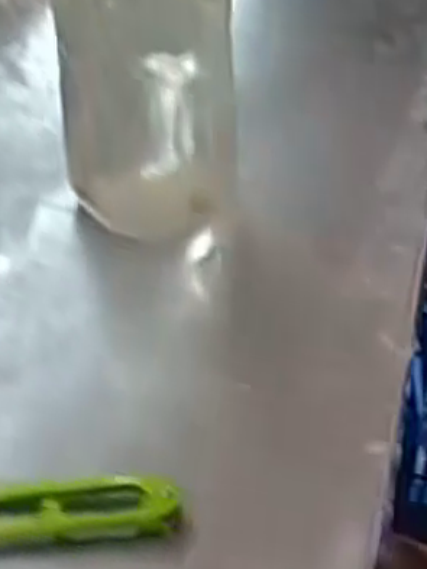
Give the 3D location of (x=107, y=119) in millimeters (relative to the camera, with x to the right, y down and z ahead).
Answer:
(-39, -62, 394)

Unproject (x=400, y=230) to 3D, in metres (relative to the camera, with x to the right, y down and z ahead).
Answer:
(0.076, -0.022, 0.417)

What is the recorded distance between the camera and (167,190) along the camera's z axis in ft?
1.34

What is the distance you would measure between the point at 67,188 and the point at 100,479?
0.507 ft

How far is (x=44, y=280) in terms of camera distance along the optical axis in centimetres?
40.2

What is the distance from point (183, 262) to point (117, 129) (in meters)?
0.06

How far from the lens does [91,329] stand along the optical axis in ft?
1.25

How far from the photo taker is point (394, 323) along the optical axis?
37.4 cm

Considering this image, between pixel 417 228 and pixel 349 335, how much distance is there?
6.9cm

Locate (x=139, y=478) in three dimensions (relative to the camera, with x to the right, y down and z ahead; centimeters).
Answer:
(-2.3, 6.1, 31.9)

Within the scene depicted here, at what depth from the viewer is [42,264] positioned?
40.8cm

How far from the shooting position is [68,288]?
400mm

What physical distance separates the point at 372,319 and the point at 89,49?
0.14m

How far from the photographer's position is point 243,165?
1.494 feet

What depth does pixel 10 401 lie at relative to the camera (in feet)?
1.17

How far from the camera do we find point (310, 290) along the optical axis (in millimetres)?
387
